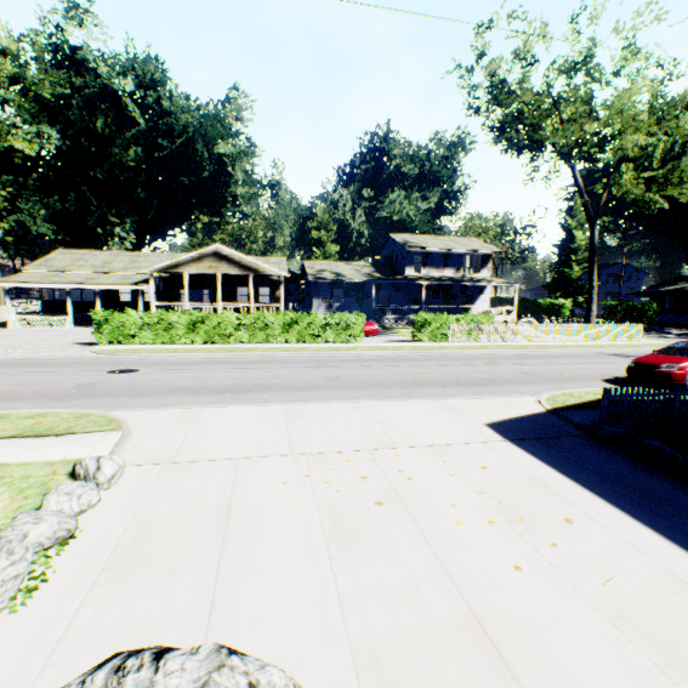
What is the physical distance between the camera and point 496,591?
160 inches

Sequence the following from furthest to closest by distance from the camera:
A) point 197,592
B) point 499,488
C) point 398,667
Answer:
1. point 499,488
2. point 197,592
3. point 398,667

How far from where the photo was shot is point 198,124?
53102 mm

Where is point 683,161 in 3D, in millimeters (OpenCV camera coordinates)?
(24556, -13142, 27594)

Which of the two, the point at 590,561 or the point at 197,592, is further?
the point at 590,561

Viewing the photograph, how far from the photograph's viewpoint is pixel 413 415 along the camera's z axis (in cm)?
973

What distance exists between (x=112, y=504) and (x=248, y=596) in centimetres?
292

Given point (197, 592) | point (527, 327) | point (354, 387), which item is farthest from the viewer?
point (527, 327)

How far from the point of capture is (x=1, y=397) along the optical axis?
11034 millimetres

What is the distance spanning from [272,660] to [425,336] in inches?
876

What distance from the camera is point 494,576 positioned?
14.0 ft

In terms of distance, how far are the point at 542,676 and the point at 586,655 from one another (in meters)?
0.51

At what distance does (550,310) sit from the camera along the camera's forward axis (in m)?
58.7

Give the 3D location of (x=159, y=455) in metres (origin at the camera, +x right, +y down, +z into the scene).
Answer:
(-3.44, 2.09, 7.32)

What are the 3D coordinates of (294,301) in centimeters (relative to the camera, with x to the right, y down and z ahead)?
(-773, -662, 6080)

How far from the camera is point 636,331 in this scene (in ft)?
90.2

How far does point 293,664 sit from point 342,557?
139 cm

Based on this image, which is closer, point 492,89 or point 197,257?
point 492,89

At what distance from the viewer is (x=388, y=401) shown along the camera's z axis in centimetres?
1118

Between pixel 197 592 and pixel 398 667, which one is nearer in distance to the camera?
pixel 398 667

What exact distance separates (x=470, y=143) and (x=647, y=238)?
1761 inches

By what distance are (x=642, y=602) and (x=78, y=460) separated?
27.2 ft

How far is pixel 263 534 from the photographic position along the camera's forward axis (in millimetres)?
4995
